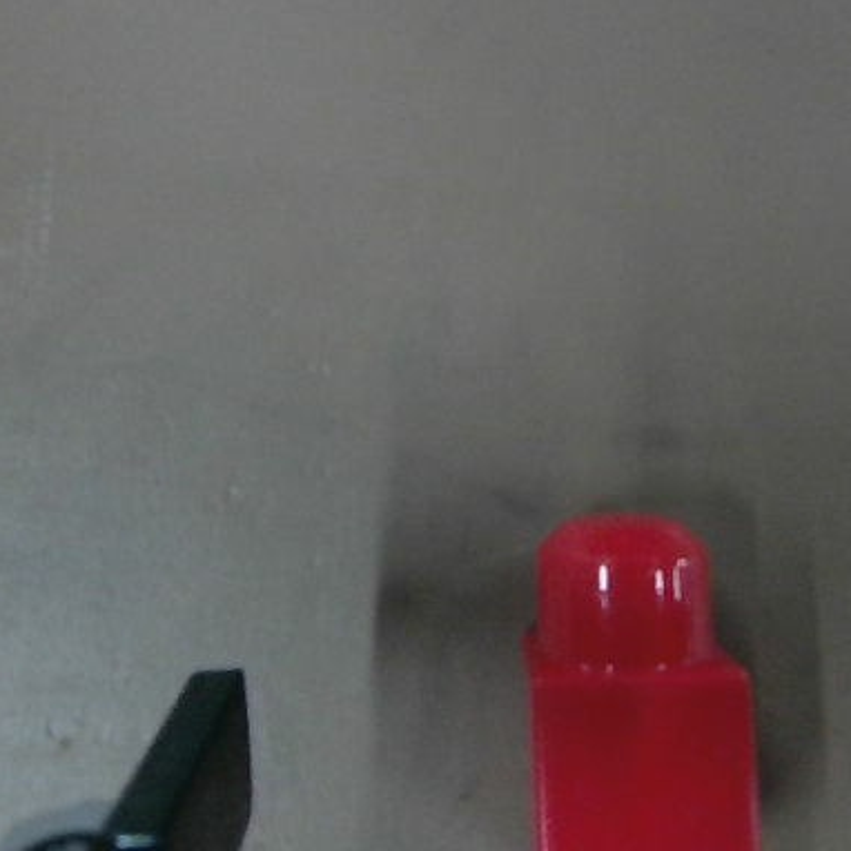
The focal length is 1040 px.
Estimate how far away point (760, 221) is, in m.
0.185
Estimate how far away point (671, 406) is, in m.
0.182
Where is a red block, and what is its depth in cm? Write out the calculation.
Position in the image: (642, 711)
Opposite edges: (533, 691), (746, 679)
Size in pixels = sqrt((746 - 533)**2 + (691 - 679)**2) = 213 px
Actual size ~ 3.1 cm
Distance = focal length * actual size / size in pixels = 1040 * 3.1 / 213 = 15.1 cm
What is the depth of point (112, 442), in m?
0.180
